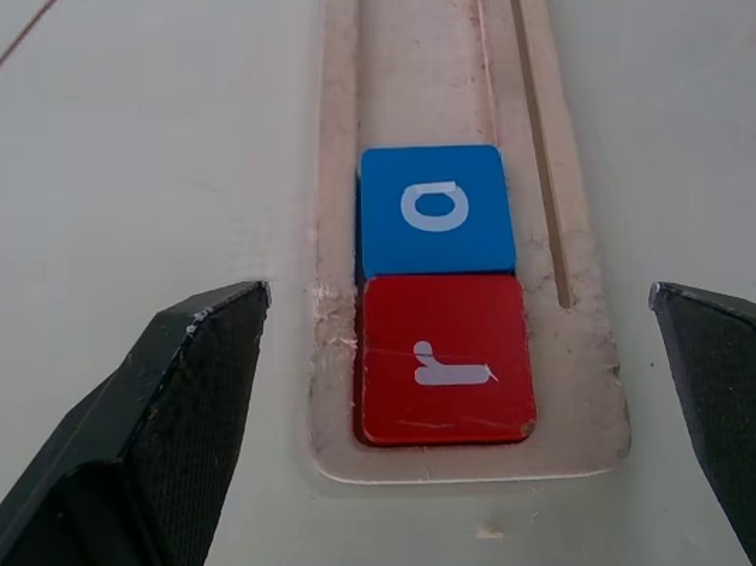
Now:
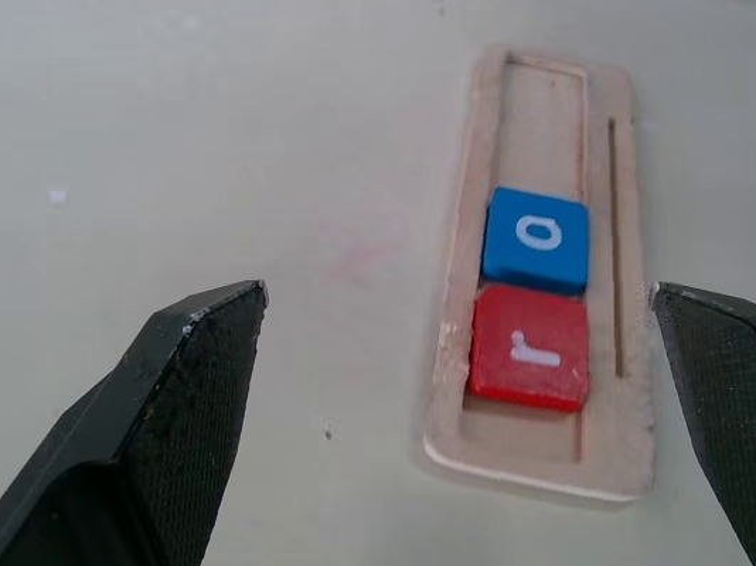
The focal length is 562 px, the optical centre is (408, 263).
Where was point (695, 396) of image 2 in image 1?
on the gripper
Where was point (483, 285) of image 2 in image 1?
moved
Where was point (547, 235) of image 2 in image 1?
moved
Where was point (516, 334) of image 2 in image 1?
moved
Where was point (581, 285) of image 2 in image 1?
moved
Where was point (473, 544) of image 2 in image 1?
out of view
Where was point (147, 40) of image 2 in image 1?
out of view
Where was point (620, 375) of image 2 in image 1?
moved
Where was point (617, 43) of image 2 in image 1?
out of view
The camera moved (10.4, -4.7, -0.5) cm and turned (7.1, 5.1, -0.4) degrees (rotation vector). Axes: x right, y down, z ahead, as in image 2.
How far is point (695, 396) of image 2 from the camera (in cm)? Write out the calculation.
Same point in image 1: it moves with the camera, so can't triangulate
Depth by eye: about 8.9 cm
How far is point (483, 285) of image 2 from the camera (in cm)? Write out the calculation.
Same point in image 1: it moved, so can't triangulate
Depth by eye: about 16.8 cm
